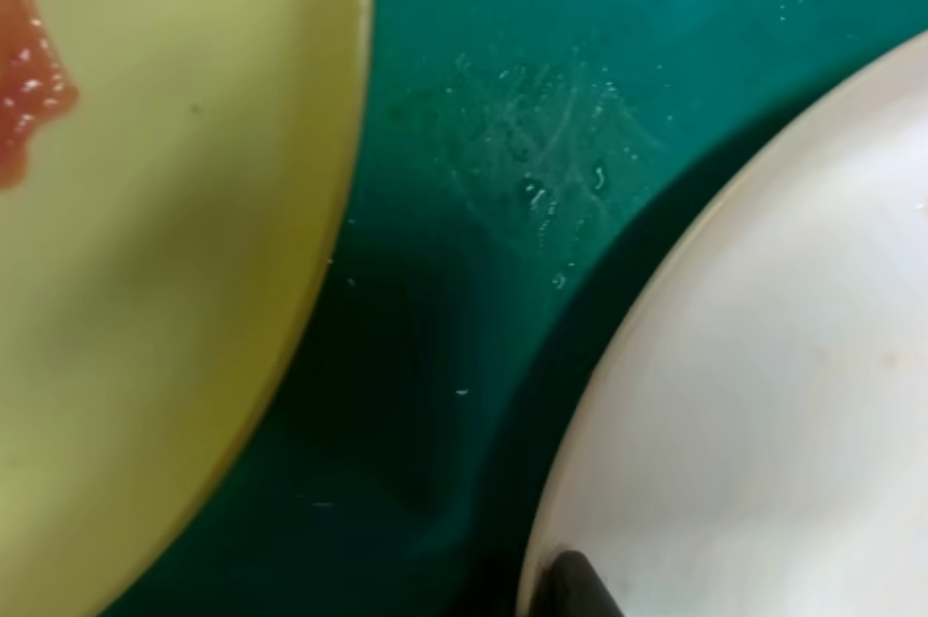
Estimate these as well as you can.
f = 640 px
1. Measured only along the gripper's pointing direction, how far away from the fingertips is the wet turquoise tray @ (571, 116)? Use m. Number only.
0.027
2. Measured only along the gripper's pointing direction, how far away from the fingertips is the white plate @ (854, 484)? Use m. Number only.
0.016
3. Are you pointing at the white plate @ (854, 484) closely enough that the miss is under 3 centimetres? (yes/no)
No.
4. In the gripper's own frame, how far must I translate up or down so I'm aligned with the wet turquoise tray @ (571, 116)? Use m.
up 0.063
